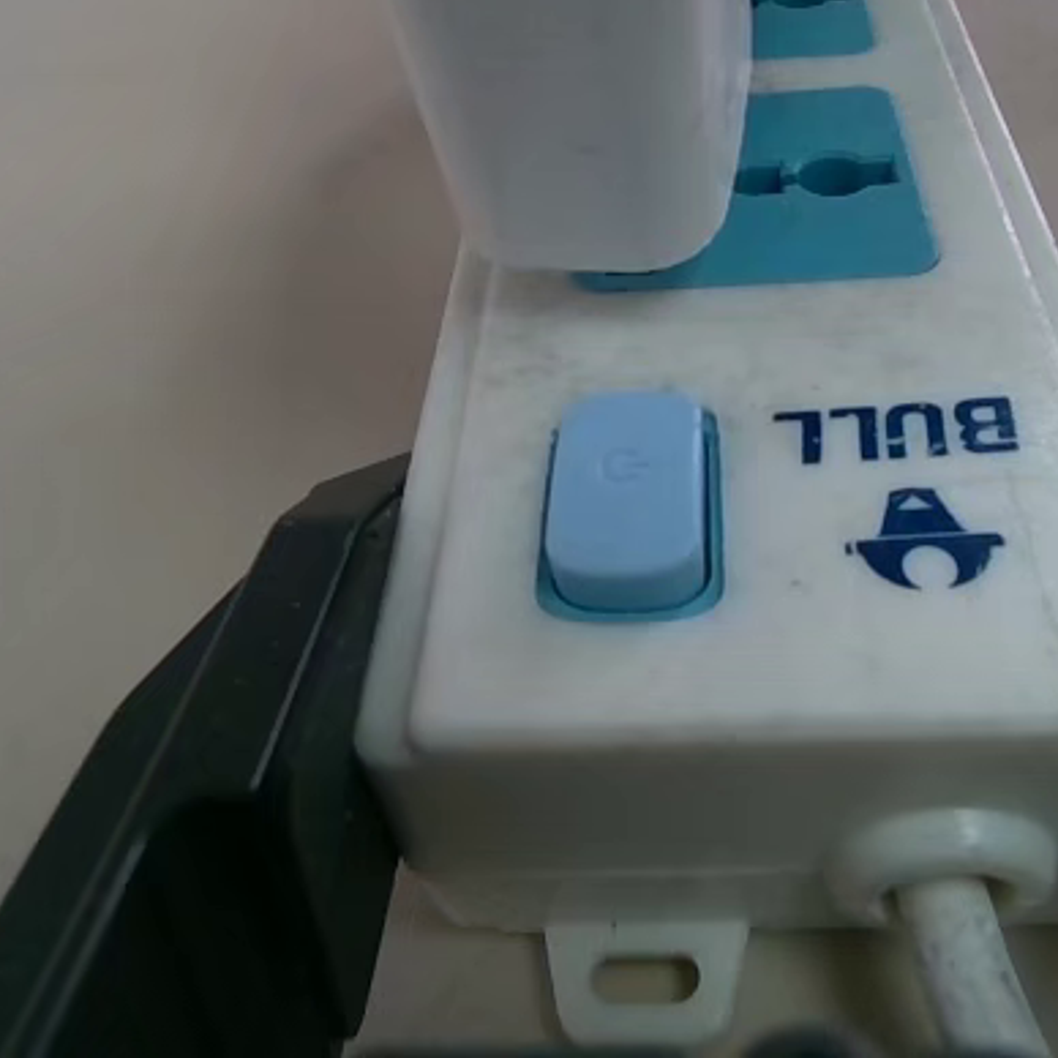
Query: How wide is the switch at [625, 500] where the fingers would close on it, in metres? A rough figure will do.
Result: Around 0.01 metres.
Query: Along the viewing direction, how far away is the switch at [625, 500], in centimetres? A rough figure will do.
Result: Around 7 centimetres.
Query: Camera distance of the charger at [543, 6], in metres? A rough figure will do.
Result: Around 0.06 metres.
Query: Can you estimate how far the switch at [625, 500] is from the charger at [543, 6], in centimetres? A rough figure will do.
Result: Around 3 centimetres.
